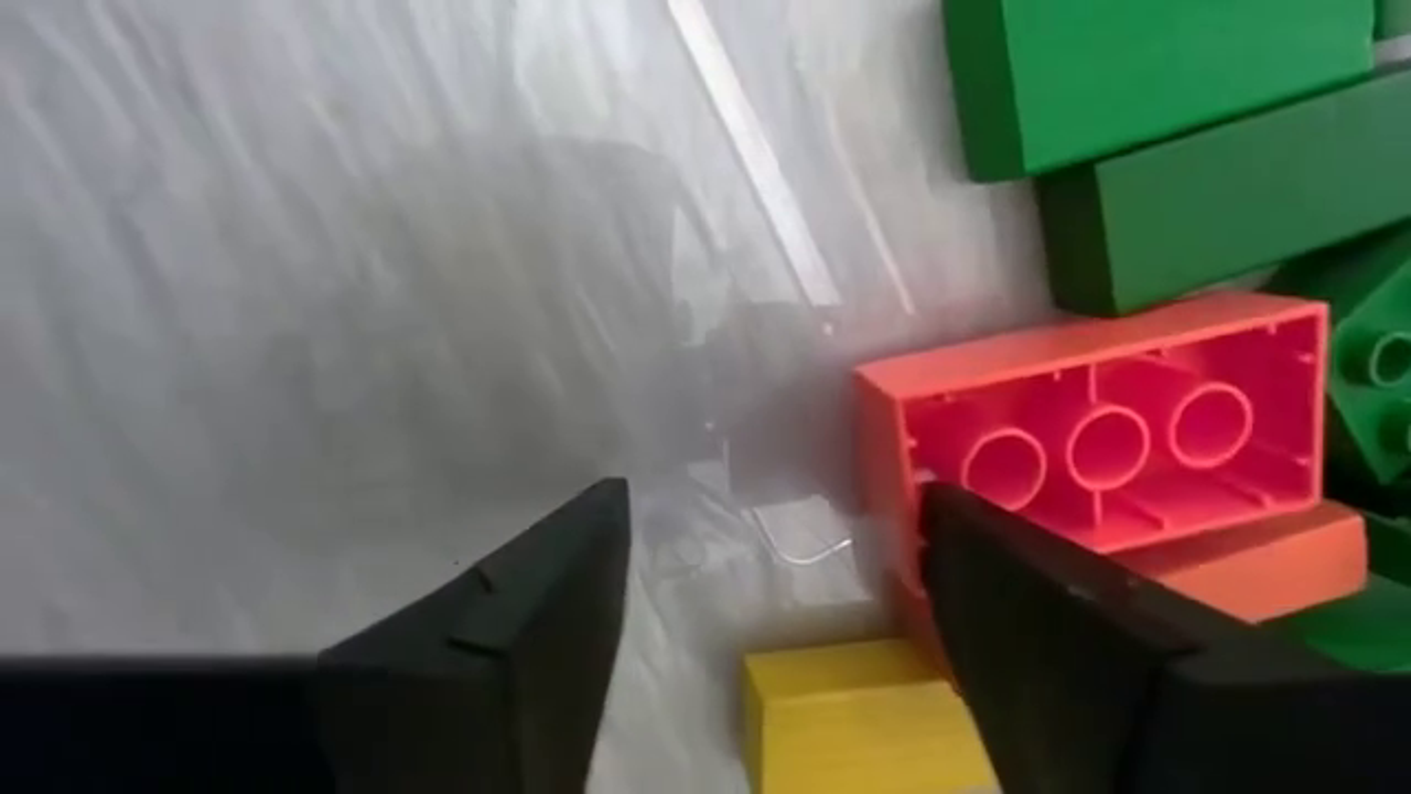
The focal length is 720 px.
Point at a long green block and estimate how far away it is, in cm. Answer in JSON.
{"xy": [1090, 78], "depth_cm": 10.4}
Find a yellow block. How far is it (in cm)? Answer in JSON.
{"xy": [860, 726], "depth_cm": 12.2}
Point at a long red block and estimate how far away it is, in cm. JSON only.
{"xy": [1129, 426], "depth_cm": 10.9}
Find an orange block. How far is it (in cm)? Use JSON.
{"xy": [1275, 565], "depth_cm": 11.8}
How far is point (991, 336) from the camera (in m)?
0.124
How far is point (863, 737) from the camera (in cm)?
12.2
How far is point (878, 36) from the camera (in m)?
0.113
